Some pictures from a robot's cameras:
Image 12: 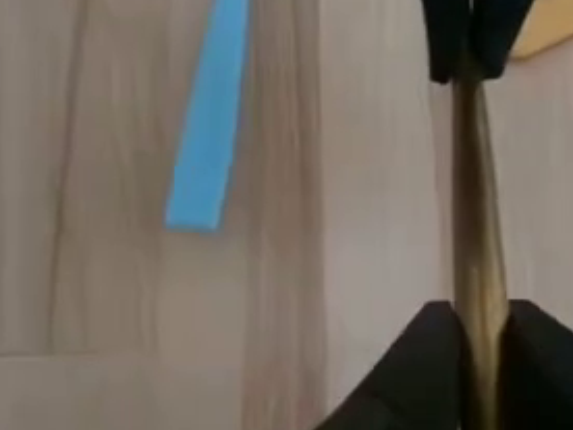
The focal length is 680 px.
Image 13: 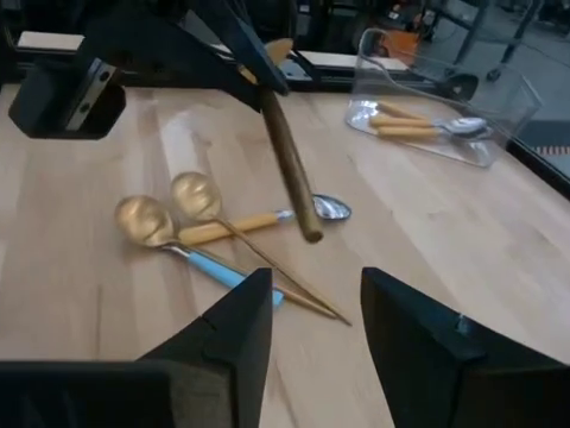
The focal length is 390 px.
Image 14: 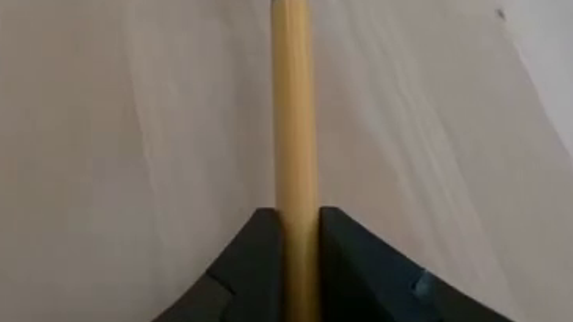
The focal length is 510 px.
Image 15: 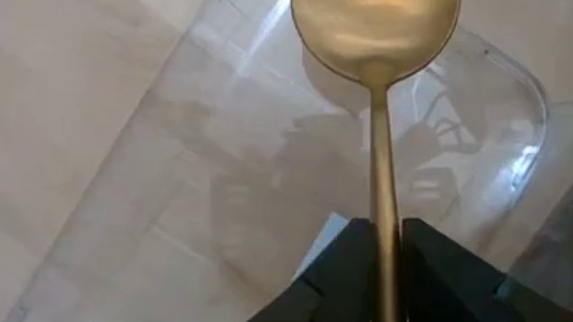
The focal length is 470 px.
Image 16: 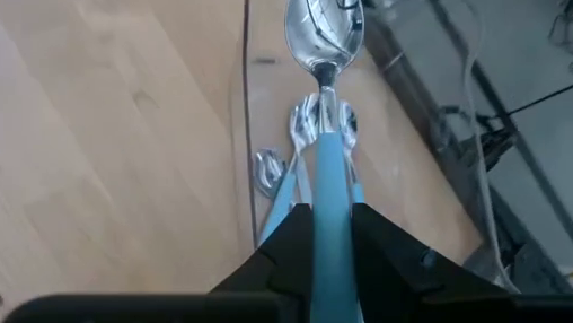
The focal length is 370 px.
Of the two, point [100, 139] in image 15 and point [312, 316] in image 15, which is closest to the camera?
point [312, 316] in image 15
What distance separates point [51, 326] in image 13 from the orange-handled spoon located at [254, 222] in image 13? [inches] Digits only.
7.2
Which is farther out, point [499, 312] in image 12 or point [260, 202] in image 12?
point [260, 202] in image 12
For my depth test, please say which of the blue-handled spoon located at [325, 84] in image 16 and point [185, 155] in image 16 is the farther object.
point [185, 155] in image 16
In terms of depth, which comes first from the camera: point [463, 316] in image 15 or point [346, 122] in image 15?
point [463, 316] in image 15
